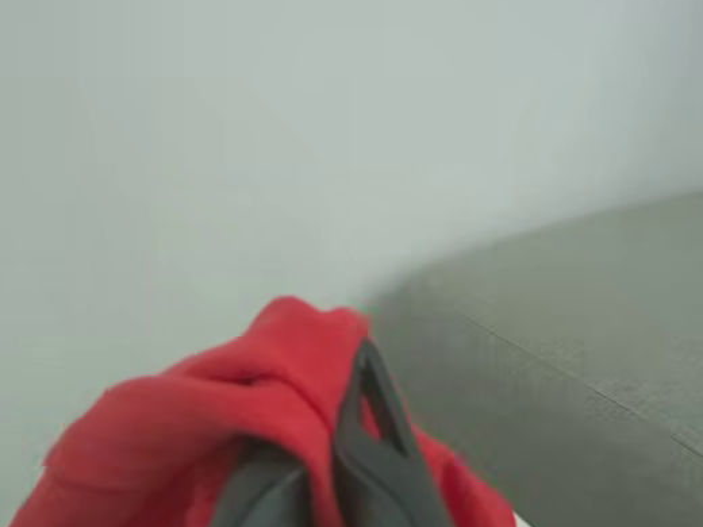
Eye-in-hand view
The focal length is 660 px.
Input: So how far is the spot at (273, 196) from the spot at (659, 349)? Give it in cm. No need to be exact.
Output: 36
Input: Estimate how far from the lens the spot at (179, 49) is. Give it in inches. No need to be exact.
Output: 18
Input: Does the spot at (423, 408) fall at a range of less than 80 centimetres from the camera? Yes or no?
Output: Yes.
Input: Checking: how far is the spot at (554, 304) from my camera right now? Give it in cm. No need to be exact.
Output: 62
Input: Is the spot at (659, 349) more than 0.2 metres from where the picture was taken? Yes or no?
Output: Yes.
